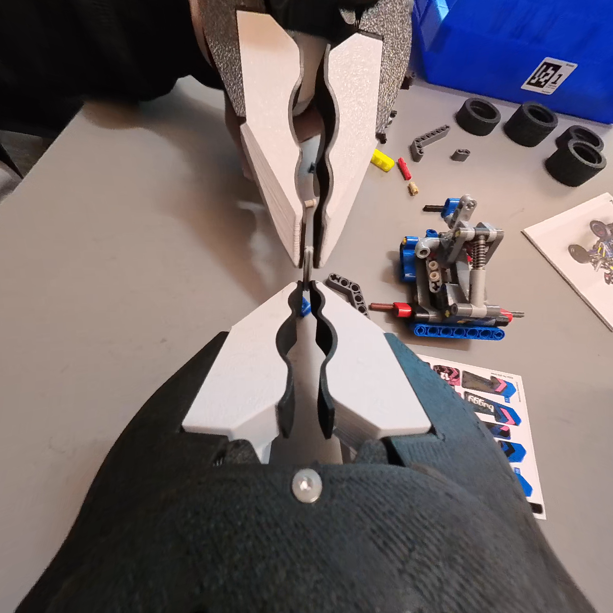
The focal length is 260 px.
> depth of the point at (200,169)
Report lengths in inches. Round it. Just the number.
8
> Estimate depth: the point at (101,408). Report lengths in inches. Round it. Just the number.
5
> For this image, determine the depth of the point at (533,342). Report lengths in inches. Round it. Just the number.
7
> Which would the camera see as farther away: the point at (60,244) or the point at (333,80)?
point at (60,244)
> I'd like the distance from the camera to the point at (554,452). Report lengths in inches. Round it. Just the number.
6
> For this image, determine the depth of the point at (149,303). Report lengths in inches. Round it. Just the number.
6
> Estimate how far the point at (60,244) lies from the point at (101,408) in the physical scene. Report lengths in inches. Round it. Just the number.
4
